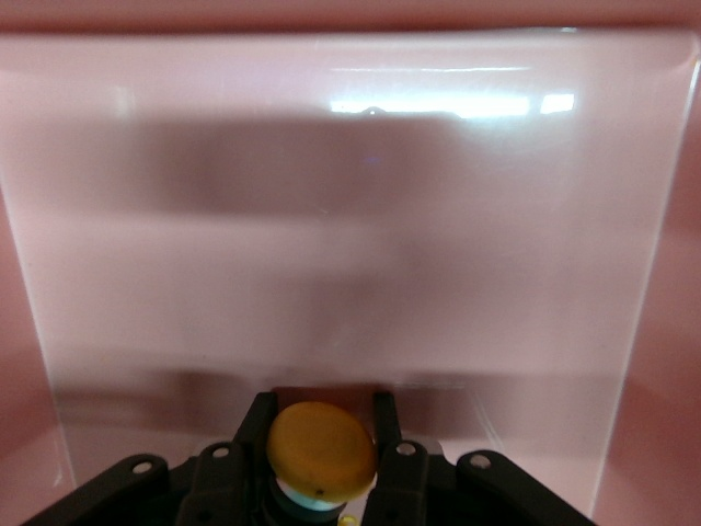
Input: How much distance lies between the surface at (646, 209) and the surface at (514, 282), point to point, in meters? Just the number.
Output: 0.044
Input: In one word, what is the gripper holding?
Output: Nothing
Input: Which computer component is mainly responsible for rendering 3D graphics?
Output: The graphics processor (GPU)
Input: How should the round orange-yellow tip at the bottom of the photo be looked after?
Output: Keep it clean and avoid scraping it against hard or sharp edges.
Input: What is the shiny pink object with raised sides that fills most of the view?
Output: It looks like the inside of an empty plastic bin.
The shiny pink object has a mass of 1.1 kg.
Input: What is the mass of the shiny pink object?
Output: 1.1 kg
Input: Need depth of the surface at (87, 158) from the camera. Report lengths in meters. Just the number.
Output: 0.137
Input: how far apart the surface at (634, 453) and the spot at (320, 452)
Report lengths in meters. Just the number.
Output: 0.108
Input: Can you tell how far the spot at (320, 452) is from the camera, in meters? Just the number.
Output: 0.136
